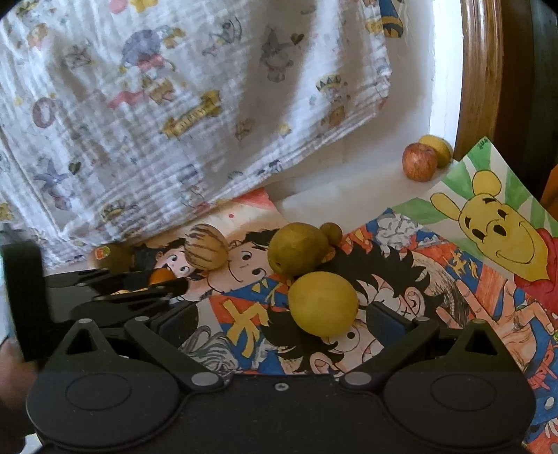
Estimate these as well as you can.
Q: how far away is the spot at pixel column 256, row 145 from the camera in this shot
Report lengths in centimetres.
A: The spot at pixel column 256, row 145 sits 30.9 centimetres from the camera.
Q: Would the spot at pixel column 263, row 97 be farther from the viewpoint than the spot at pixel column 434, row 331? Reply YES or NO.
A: YES
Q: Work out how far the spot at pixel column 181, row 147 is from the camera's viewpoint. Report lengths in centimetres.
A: The estimated depth of the spot at pixel column 181, row 147 from the camera is 25.8 centimetres.
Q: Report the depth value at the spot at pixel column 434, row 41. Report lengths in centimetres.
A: The camera is separated from the spot at pixel column 434, row 41 by 30.7 centimetres.
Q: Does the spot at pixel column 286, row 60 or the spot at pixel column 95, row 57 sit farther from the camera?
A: Of the pair the spot at pixel column 286, row 60 and the spot at pixel column 95, row 57, the one farther out is the spot at pixel column 286, row 60.
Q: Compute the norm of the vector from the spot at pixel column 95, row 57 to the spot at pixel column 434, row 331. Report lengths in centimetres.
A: The estimated distance from the spot at pixel column 434, row 331 to the spot at pixel column 95, row 57 is 32.3 centimetres.
